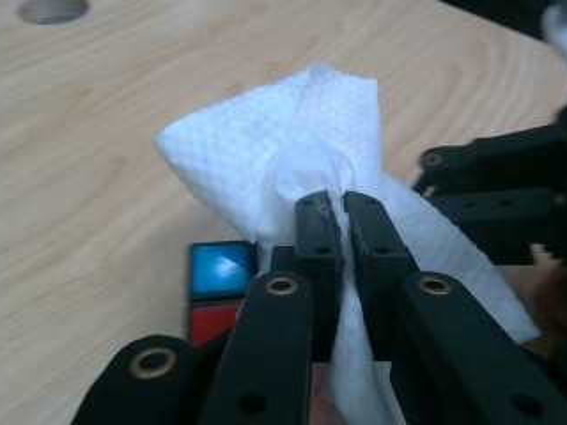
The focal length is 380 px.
* **nearer item, the spot at [165, 57] vs the white tissue @ [314, 133]:** the white tissue @ [314, 133]
* **nearer item, the spot at [286, 278] vs the spot at [108, 204]:** the spot at [286, 278]
* **nearer item, the spot at [163, 324] vs the spot at [537, 87]:** the spot at [163, 324]
* **the white tissue @ [314, 133] distance from the spot at [537, 87]:** 25.7 centimetres
* **camera-to-spot at [459, 68] distance:** 28.2 centimetres
* **depth to the spot at [64, 50]:** 26.2 centimetres
* **line length the spot at [165, 57] to the spot at [459, 68]:** 21.4 centimetres
